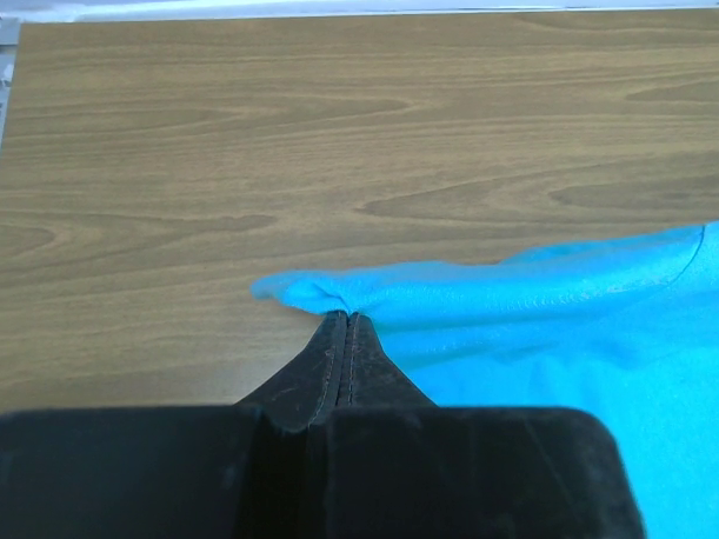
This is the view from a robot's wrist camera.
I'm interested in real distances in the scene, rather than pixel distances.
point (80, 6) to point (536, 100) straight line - 0.32 m
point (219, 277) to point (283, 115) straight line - 0.11 m
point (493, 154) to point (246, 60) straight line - 0.18 m
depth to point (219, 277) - 0.28 m
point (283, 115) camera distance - 0.30 m
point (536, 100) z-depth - 0.30 m
